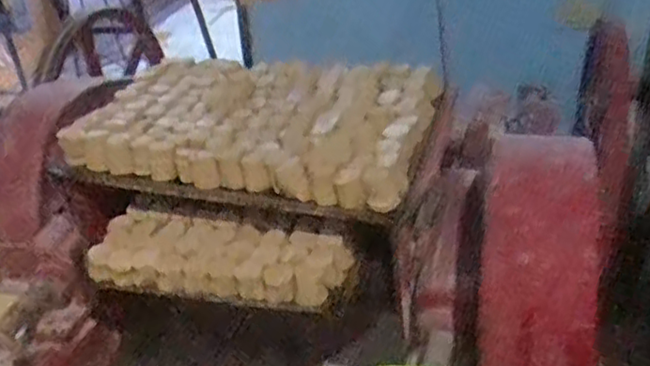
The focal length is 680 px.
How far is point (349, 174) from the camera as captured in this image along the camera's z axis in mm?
775

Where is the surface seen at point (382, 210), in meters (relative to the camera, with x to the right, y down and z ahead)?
(0.065, 0.031, 0.760)

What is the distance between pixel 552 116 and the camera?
4.383ft

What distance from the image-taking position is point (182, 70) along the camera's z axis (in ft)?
3.55

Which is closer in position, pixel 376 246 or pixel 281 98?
pixel 376 246

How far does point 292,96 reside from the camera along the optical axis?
98.8cm

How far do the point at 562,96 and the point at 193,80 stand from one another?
675 millimetres

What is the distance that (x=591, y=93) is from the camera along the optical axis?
1.22 meters

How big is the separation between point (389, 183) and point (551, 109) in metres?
0.67

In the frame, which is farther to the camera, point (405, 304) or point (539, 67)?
point (539, 67)

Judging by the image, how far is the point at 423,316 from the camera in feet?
2.67

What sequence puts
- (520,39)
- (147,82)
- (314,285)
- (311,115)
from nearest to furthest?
(314,285) → (311,115) → (147,82) → (520,39)

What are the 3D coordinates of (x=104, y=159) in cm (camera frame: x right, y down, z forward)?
(-28.2, -3.1, 86.8)

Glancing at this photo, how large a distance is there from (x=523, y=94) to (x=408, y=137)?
23.18 inches

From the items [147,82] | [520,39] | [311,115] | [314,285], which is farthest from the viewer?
[520,39]

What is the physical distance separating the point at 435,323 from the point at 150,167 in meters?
0.40

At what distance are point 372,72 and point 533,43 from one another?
33.2cm

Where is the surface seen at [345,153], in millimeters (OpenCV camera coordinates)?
(24, -35, 812)

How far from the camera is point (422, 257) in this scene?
83.6 cm

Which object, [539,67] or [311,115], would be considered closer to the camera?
[311,115]

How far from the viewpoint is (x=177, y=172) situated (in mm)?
829

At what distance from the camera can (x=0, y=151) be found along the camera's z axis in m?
1.07
